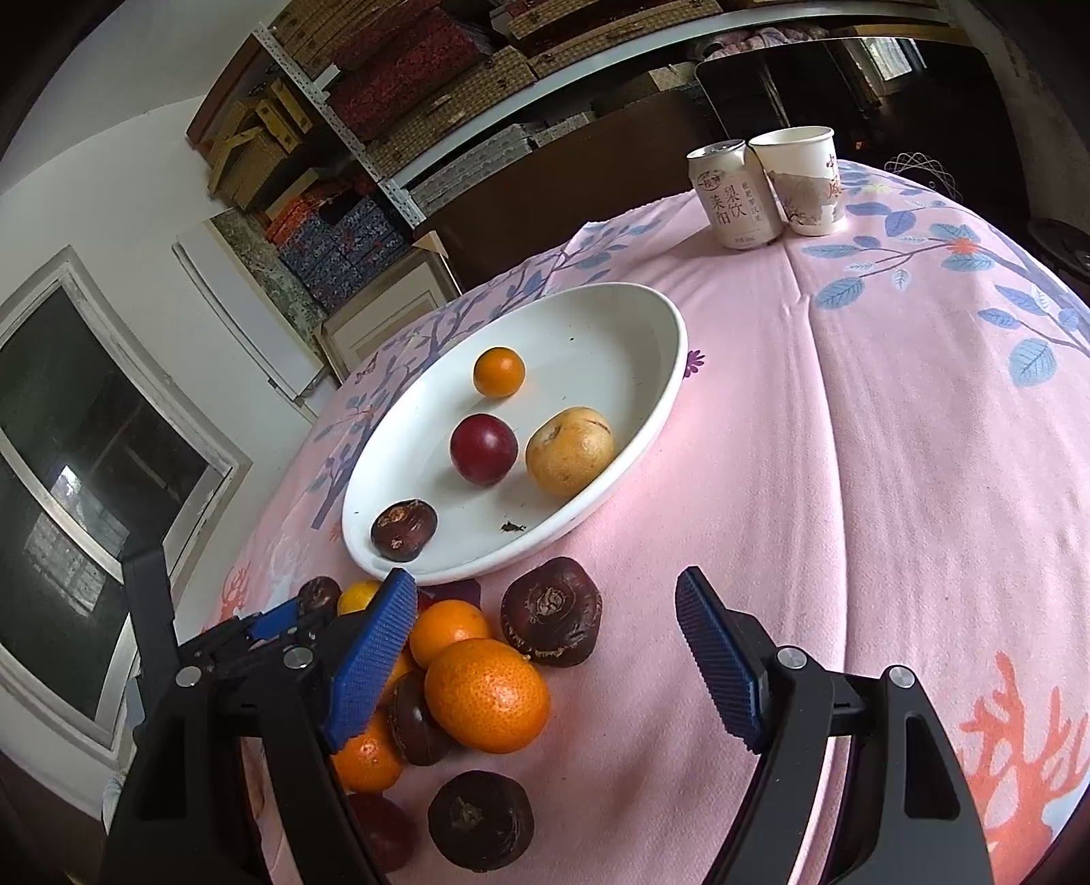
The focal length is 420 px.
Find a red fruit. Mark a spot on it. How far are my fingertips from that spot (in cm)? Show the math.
Where the fingertips would meet: at (551, 580), depth ≈ 12.9 cm
Red fruit: at (482, 444), depth ≈ 22.5 cm
Forward = object depth - fingertip depth = 22.5 - 12.9 = 9.6 cm
Right of the fingertips ≈ -3.6 cm
Down from the fingertips ≈ -4.7 cm
Distance = √(forward² + right² + down²) = √(9.6² + (-3.6)² + (-4.7)²) = 11.3 cm
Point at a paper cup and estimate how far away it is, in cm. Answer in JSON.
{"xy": [800, 154], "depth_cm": 19.6}
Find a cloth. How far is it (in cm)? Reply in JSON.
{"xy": [868, 462], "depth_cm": 13.2}
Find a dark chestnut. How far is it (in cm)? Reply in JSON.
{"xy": [550, 613], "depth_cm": 15.4}
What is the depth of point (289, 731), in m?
0.049
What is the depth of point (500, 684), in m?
0.123
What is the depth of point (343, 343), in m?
1.350
